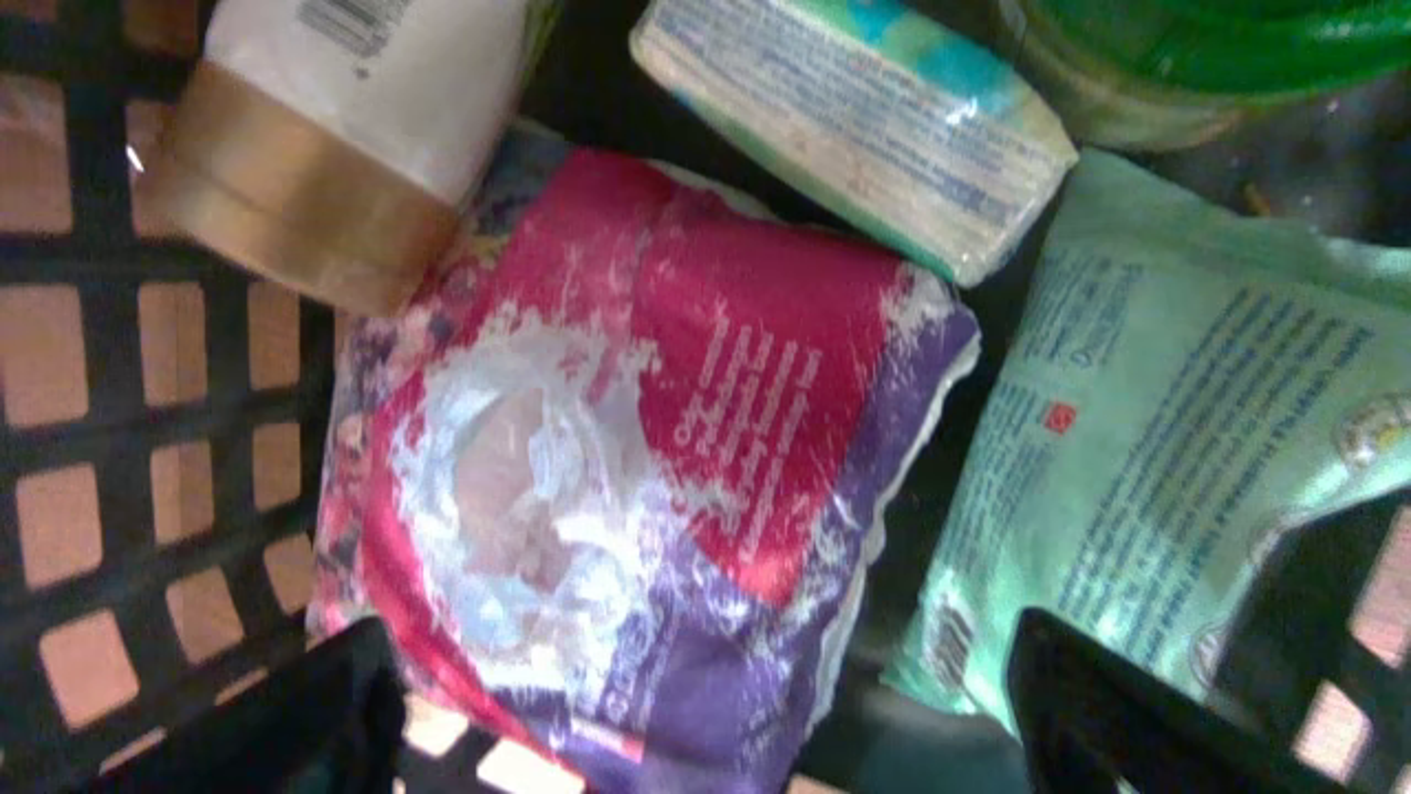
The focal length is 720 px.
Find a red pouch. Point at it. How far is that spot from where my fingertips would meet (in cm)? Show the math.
Where the fingertips would meet: pixel (701, 652), depth ≈ 9.5 cm
Red pouch: pixel (640, 462), depth ≈ 13.3 cm
Ahead = object depth - fingertip depth = 13.3 - 9.5 = 3.8 cm
Right of the fingertips ≈ -1.2 cm
Down from the fingertips ≈ -2.2 cm
Straight-line distance = √(ahead² + right² + down²) = √(3.8² + (-1.2)² + (-2.2)²) = 4.6 cm
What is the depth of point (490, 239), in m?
0.145
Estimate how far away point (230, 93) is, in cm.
11.3
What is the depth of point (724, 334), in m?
0.130
